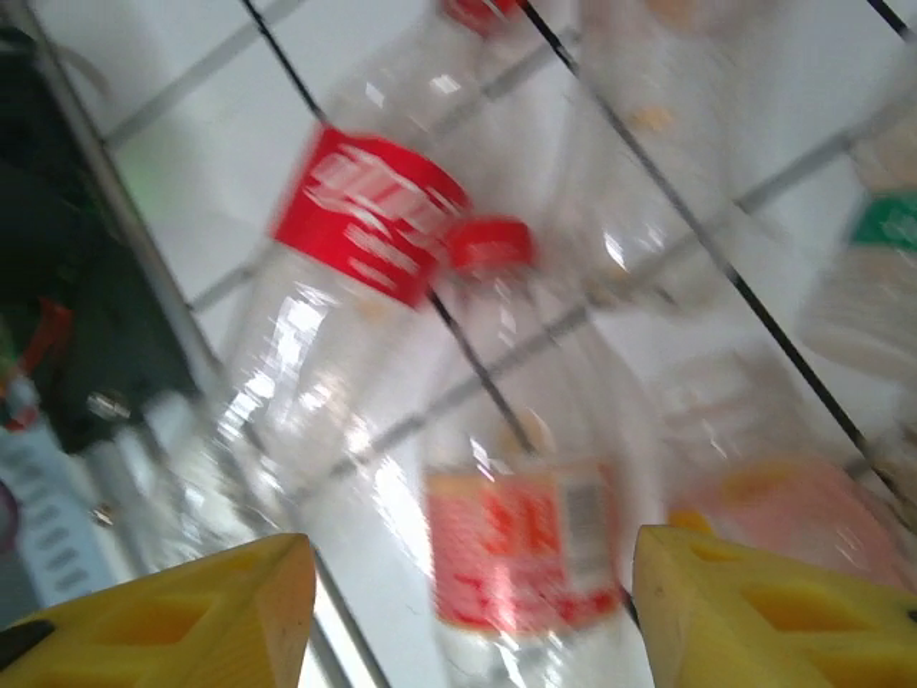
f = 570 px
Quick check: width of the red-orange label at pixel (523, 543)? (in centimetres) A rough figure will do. I'd estimate 6 centimetres.
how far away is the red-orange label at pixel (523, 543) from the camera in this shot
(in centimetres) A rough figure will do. I'd estimate 16 centimetres.
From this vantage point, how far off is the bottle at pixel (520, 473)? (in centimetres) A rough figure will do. It's about 16 centimetres away.
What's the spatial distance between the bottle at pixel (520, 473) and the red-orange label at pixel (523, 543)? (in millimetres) That's roughly 20 millimetres.
